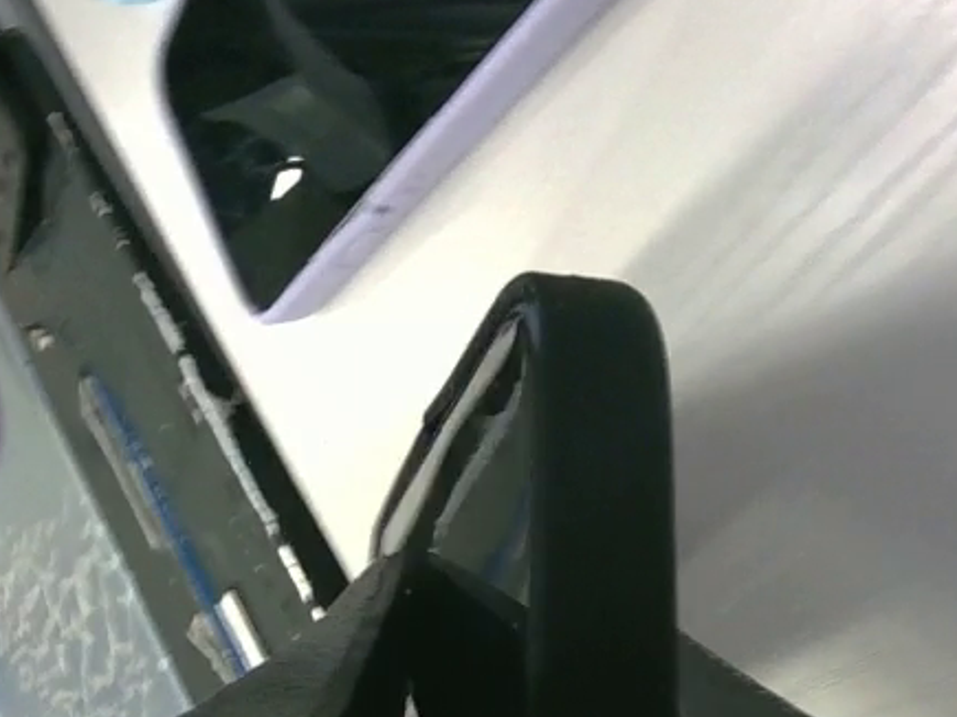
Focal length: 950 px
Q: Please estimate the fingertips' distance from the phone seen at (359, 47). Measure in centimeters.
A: About 9.8 centimeters from the phone seen at (359, 47).
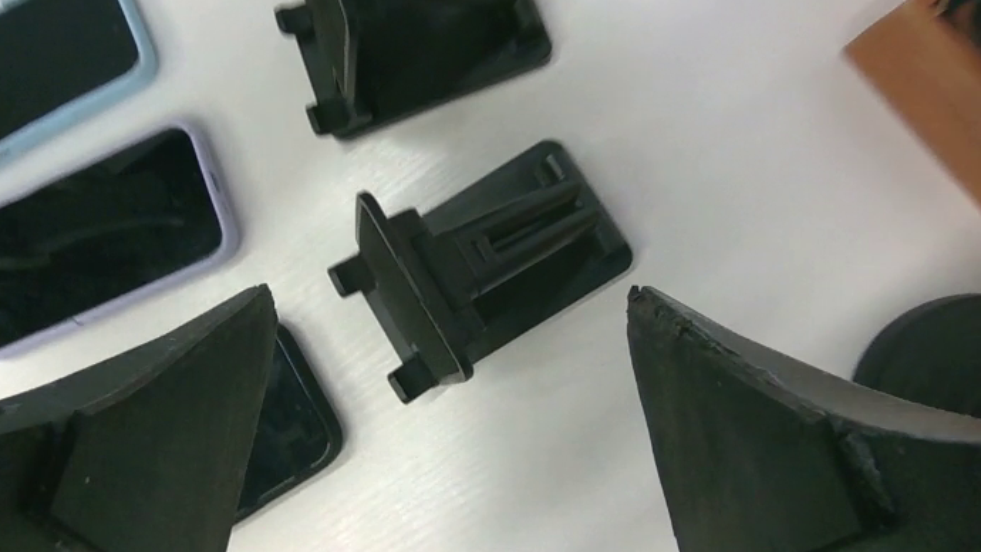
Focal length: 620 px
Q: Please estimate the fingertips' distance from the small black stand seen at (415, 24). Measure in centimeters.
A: About 18.3 centimeters from the small black stand seen at (415, 24).
